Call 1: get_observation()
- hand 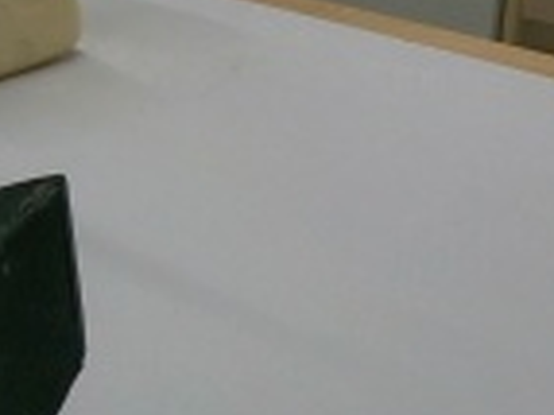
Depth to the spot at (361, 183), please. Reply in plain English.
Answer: 34 cm from the camera.
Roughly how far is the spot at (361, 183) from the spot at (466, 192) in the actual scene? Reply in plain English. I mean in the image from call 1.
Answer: They're about 4 cm apart.
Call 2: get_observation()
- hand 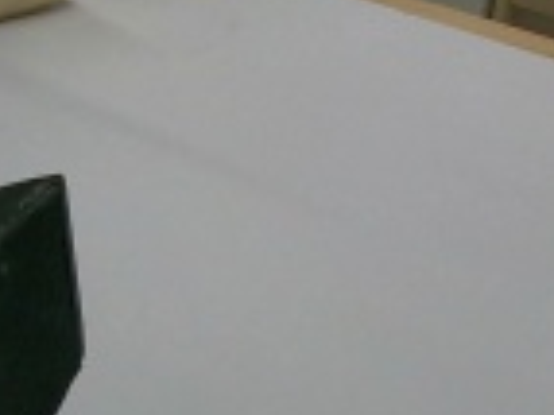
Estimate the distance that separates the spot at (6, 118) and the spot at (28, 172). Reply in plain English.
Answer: Approximately 4 cm.
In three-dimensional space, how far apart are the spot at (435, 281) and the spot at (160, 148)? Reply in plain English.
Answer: Looks like 12 cm.
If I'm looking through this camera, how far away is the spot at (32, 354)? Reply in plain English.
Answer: 9 cm from the camera.
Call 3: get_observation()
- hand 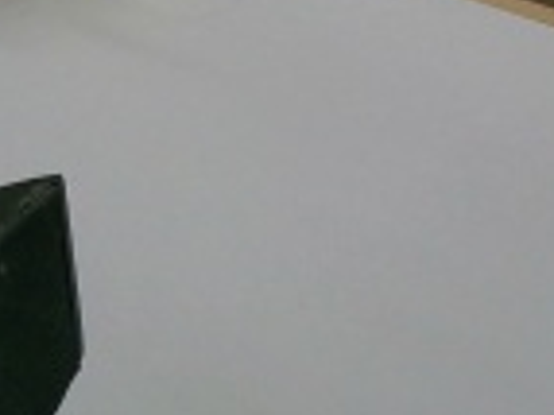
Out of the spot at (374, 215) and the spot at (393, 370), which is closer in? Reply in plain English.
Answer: I'd say the spot at (393, 370).
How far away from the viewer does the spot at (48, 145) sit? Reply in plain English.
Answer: Depth: 29 cm.
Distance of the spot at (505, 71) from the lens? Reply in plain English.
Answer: Depth: 37 cm.
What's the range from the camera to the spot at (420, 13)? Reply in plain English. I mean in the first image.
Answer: Roughly 165 cm from the viewpoint.
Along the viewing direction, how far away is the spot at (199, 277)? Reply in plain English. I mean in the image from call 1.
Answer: Somewhere near 28 cm.
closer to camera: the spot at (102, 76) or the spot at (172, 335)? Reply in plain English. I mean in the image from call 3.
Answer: The spot at (172, 335) is closer to the camera.
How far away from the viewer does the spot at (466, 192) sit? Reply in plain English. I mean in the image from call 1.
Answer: Somewhere near 33 cm.
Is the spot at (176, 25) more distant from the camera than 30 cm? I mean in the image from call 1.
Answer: yep
